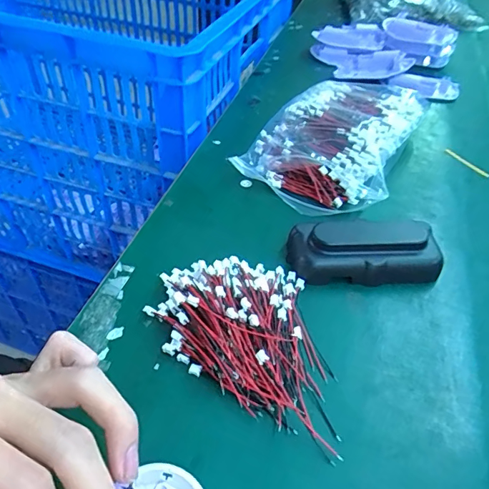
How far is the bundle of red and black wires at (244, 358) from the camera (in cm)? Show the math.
Edges: (144, 306), (339, 440)
Actual span ≈ 15.0 cm
Span in the image = √((339 − 144)² + (440 − 306)²) = 237 px
Focal length ≈ 430 px
Depth = focal length × actual span ÷ span in the image = 430 × 15.0 ÷ 237 = 27.2 cm
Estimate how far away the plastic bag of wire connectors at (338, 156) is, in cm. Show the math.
Edges: (228, 160), (425, 101)
Actual span ≈ 19.8 cm
Span in the image = √((425 − 228)² + (160 − 101)²) = 206 px
Depth = focal length × actual span ÷ span in the image = 430 × 19.8 ÷ 206 = 41.3 cm
